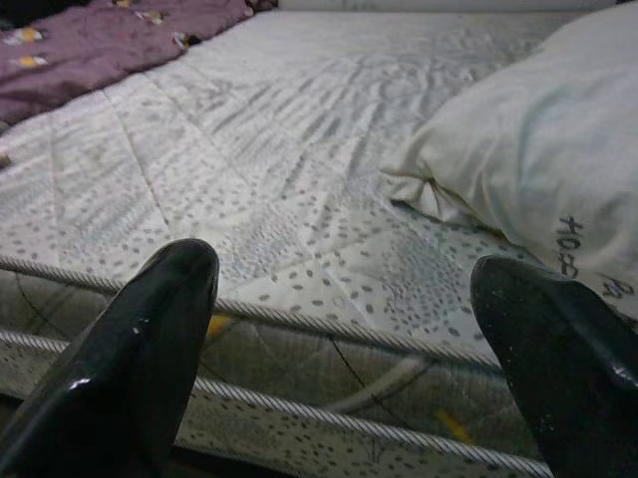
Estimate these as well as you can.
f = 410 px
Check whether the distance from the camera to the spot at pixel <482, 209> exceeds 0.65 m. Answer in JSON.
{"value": false}
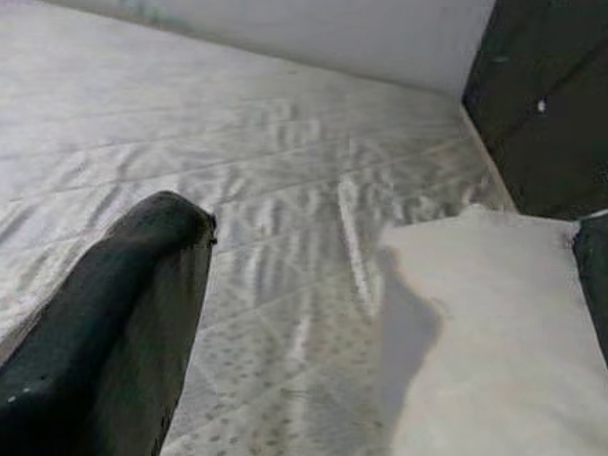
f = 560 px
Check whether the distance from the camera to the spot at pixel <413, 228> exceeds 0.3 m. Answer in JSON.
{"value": true}
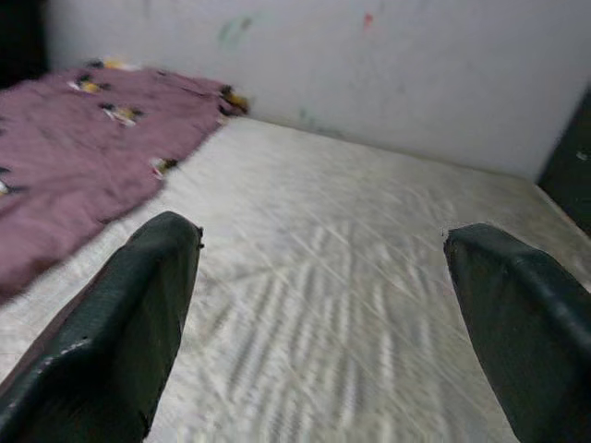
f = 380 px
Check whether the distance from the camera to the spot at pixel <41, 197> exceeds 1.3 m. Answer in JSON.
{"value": false}
